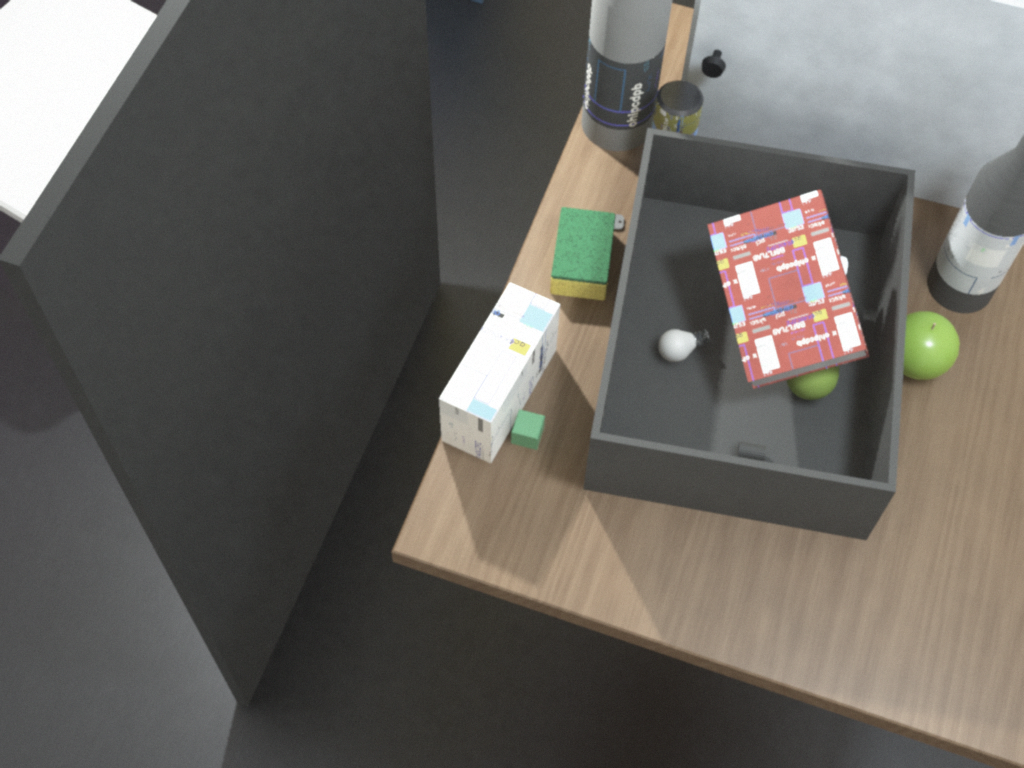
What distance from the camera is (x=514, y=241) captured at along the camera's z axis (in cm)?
268.8

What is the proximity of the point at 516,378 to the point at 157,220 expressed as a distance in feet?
1.284

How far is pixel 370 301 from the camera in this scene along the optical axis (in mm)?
2201

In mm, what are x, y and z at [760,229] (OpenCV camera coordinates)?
(263, -164, 1472)

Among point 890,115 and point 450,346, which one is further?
point 450,346

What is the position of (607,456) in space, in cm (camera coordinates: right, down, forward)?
(9.6, 7.3, 139.7)

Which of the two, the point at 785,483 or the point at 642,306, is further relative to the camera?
the point at 642,306

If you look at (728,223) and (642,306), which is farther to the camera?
(642,306)

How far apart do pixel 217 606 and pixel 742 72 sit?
39.48 inches

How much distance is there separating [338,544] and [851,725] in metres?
0.897

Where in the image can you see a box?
(499, 372)

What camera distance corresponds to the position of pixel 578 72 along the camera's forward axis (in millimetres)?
2902

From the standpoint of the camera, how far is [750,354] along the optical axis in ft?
4.748

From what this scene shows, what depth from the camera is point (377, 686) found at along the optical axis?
2.252 metres

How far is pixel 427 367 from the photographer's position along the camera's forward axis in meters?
2.547

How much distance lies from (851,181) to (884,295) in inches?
5.28

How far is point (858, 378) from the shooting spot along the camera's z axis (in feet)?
5.063

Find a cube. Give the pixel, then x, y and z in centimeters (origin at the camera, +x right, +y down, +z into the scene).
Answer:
(527, 429), at (1.6, 4.8, 147.6)

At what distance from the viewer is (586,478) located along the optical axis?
145.0cm
